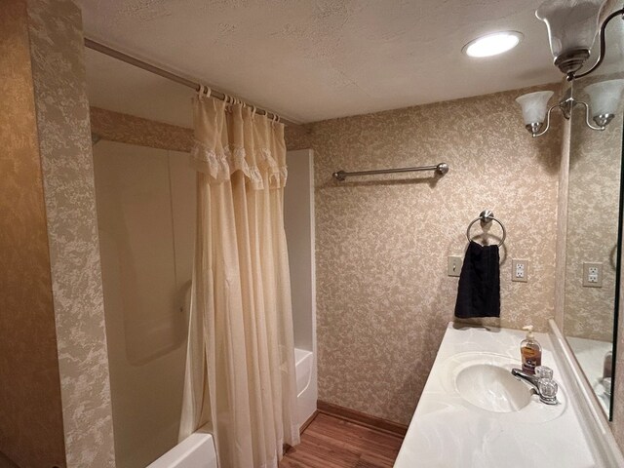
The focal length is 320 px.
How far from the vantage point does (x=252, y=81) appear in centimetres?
149

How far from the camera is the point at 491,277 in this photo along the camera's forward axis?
1720mm

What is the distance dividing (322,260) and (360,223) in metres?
0.40

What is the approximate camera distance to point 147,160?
6.82 feet

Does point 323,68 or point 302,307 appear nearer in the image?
point 323,68

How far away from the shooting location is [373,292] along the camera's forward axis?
2154mm

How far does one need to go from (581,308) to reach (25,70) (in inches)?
73.6

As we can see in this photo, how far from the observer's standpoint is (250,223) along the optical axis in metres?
1.67

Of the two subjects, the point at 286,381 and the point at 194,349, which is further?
the point at 286,381

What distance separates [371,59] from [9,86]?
1184 millimetres

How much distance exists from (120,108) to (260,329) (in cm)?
148

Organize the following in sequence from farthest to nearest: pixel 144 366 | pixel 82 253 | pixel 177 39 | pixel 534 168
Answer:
pixel 144 366 > pixel 534 168 > pixel 177 39 > pixel 82 253

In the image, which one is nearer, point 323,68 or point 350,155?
point 323,68

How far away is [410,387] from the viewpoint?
6.89 ft

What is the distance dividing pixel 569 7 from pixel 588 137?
0.59m

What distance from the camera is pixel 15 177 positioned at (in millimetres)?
896

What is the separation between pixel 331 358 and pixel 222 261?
4.30ft

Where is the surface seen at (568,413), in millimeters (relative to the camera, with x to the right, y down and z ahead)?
(843, 591, 1056)

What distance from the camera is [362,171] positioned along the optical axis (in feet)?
6.93

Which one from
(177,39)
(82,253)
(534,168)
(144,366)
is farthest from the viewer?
(144,366)

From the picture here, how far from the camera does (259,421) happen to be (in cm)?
166

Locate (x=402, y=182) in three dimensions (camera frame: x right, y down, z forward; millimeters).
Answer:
(564, -320, 2012)

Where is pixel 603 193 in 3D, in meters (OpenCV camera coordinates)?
(0.91, -0.13, 1.00)
